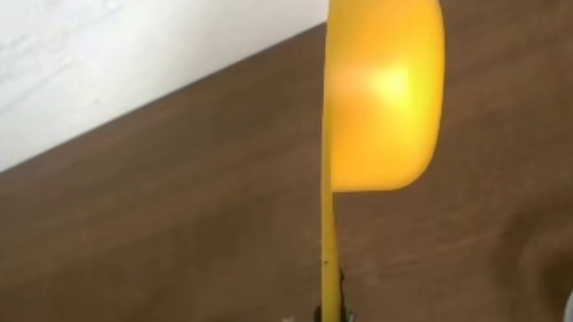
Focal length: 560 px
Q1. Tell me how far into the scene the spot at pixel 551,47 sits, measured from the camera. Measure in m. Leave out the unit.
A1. 0.41

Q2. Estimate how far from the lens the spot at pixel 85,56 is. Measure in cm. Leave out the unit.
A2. 55

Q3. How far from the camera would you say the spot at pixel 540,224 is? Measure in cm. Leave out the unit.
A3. 37

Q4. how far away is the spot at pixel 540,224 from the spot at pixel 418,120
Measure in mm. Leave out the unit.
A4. 304

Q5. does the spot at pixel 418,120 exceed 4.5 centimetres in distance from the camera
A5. yep

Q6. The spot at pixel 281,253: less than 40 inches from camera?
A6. yep

